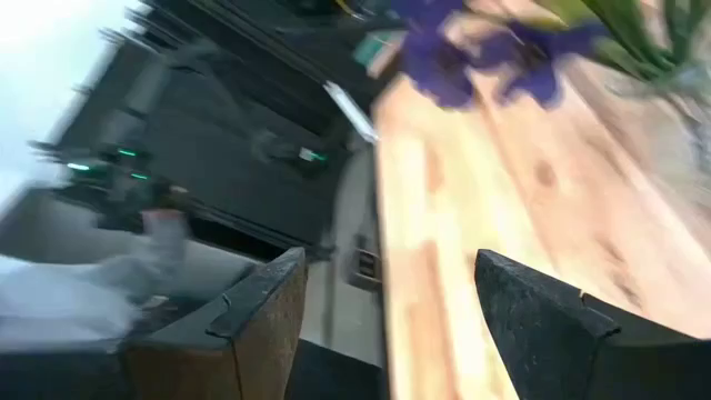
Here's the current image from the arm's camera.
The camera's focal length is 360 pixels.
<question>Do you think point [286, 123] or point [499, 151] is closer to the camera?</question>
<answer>point [499, 151]</answer>
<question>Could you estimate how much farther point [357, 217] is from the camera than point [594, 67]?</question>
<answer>2.10 m</answer>
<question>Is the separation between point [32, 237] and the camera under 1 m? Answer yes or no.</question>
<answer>no</answer>
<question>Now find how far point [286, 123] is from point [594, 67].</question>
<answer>2.60 m</answer>
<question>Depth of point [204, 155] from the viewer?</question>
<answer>2.36 m</answer>
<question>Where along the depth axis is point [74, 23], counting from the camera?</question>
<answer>2.20 m</answer>
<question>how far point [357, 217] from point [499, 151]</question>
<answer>2.05 m</answer>
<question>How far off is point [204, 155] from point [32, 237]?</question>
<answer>1.23 m</answer>
